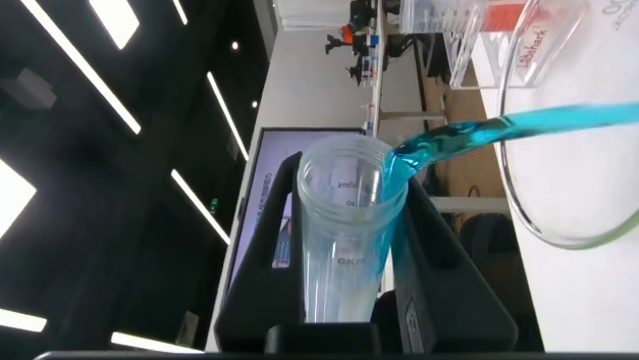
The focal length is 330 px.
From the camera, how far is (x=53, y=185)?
2815mm

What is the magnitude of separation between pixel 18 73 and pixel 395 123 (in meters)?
3.620

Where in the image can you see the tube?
[345, 232]

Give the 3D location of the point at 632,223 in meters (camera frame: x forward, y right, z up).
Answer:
(0.181, 0.171, -0.024)

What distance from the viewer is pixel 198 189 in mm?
4270

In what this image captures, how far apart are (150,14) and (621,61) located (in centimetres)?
455.3

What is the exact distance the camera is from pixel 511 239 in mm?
894

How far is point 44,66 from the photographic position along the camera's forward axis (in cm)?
281.5

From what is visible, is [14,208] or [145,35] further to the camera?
[145,35]

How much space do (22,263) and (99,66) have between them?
6.320 feet

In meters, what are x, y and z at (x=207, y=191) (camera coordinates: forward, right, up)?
(4.394, -1.504, -0.150)

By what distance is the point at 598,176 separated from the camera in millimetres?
216

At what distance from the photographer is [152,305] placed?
3604 millimetres

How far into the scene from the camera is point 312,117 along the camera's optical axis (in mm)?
3748

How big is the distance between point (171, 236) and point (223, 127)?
1692mm

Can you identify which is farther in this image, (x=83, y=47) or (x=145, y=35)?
(x=145, y=35)

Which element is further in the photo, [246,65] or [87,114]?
[246,65]

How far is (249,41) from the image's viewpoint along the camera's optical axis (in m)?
5.274
